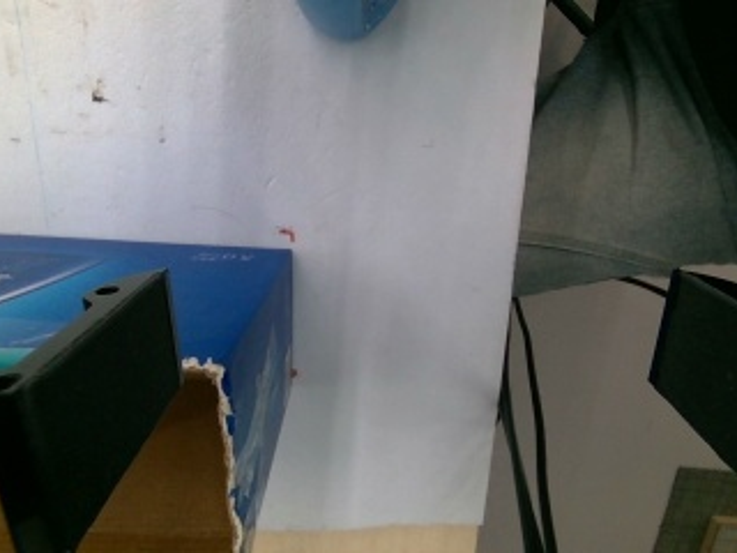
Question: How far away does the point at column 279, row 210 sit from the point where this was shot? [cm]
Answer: about 31.5 cm

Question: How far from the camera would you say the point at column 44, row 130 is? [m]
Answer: about 0.300 m

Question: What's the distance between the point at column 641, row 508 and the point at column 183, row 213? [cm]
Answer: about 130.8 cm

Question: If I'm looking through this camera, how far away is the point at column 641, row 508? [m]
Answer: about 1.187 m

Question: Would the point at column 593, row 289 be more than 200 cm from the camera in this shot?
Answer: no

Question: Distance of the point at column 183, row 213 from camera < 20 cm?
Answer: no

